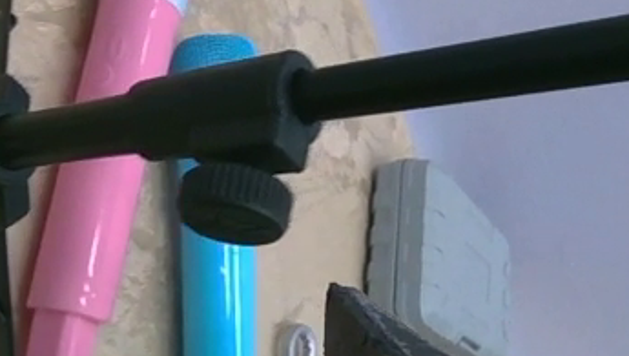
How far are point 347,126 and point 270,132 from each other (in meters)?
0.41

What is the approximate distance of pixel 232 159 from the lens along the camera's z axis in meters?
0.15

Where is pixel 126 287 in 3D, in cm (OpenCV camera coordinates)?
(-8.2, 4.8, 33.3)

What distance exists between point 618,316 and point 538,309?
0.220 feet

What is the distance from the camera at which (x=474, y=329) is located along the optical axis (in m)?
0.61

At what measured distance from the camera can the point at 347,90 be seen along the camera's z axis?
144mm

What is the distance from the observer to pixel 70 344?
0.889ft

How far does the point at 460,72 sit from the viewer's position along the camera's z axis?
0.443 feet

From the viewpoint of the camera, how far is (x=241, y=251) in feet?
1.17

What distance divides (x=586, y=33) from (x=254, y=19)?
339mm

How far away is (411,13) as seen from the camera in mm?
627

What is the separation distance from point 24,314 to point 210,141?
15.8 cm

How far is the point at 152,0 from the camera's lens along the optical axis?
1.019ft

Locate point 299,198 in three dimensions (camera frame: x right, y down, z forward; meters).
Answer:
(-0.011, 0.012, 0.481)

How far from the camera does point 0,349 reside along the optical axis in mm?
235

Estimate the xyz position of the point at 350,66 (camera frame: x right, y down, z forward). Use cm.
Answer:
(0.6, -2.0, 14.5)
